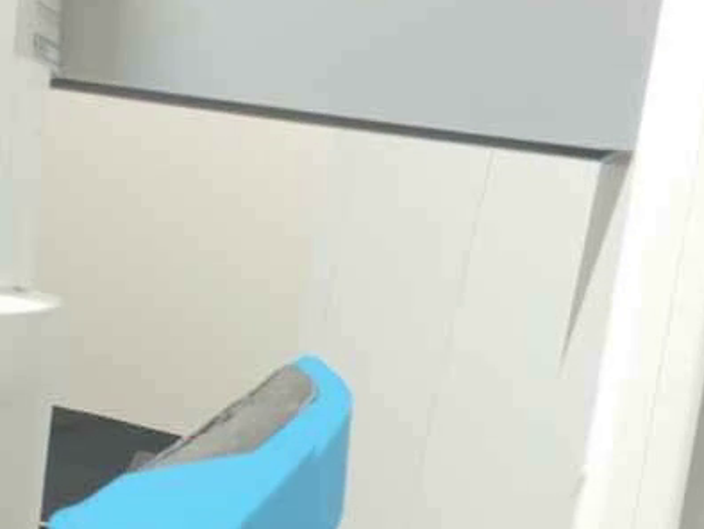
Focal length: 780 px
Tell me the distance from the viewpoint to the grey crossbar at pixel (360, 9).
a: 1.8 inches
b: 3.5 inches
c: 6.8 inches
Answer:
c
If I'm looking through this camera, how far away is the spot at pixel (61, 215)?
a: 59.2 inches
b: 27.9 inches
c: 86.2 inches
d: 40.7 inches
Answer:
d
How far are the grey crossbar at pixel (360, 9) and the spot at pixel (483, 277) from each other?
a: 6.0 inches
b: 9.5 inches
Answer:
a
